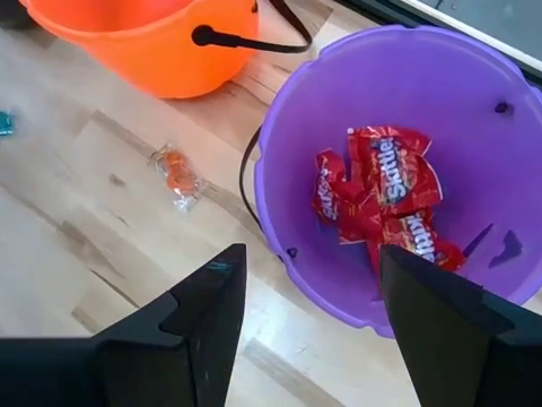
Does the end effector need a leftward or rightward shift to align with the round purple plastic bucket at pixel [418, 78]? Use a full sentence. To bring the tool in line with the round purple plastic bucket at pixel [418, 78], nudge it right.
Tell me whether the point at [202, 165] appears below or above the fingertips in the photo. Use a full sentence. The point at [202, 165] appears above the fingertips in the photo.
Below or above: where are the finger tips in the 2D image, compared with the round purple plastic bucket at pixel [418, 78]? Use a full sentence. The finger tips appear below the round purple plastic bucket at pixel [418, 78] in the 2D image.
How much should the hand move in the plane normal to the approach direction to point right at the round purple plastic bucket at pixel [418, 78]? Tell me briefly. Move 78 millimeters to the right and 46 millimeters up.
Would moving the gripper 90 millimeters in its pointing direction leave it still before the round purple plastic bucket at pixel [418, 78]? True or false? true
